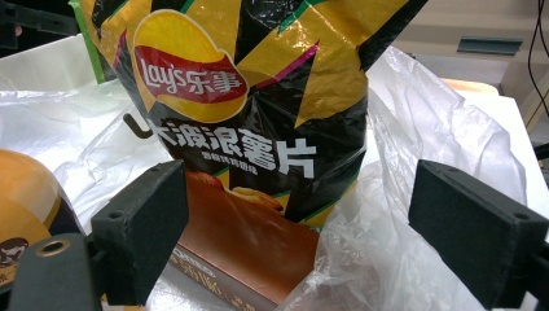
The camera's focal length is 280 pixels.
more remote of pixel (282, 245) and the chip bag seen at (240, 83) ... Pixel (282, 245).
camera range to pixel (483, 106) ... 14.6 inches.
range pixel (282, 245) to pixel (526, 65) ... 59.8 inches.
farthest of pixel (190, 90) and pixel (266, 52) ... Pixel (190, 90).
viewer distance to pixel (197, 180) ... 8.3 inches.
